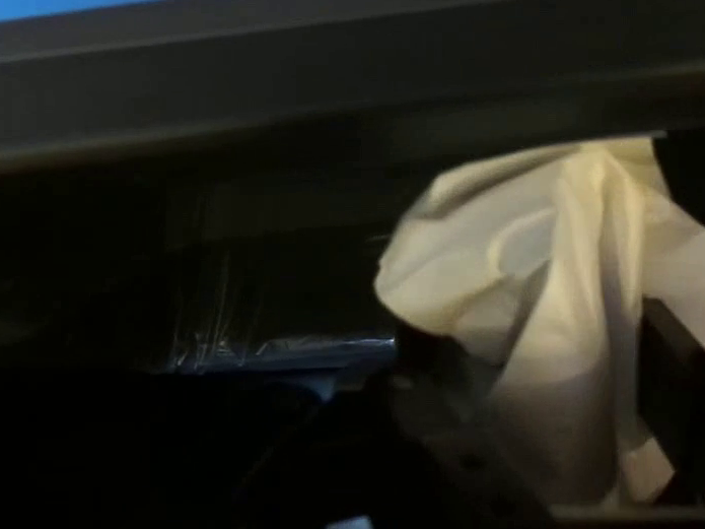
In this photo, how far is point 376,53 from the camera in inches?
4.20

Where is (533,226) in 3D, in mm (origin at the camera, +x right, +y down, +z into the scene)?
(35, -7, 142)

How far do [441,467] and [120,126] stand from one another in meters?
0.069

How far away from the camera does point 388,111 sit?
10.6cm

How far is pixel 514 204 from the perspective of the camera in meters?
0.144

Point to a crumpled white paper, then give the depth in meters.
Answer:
(557, 285), 0.139 meters

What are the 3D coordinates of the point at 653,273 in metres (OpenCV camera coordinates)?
(0.063, 0.002, 0.151)

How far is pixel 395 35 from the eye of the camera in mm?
106

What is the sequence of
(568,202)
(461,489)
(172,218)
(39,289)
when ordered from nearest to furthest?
(461,489)
(568,202)
(39,289)
(172,218)

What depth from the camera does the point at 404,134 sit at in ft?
0.363

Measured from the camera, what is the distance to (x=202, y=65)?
113 mm

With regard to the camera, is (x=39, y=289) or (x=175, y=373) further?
(x=175, y=373)

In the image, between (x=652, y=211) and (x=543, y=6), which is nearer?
(x=543, y=6)

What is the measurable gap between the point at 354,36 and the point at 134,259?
0.393 meters

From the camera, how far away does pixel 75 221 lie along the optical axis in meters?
0.411

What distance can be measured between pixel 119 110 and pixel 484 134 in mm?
56

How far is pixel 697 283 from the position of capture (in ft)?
0.501

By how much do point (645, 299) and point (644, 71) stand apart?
0.219 feet
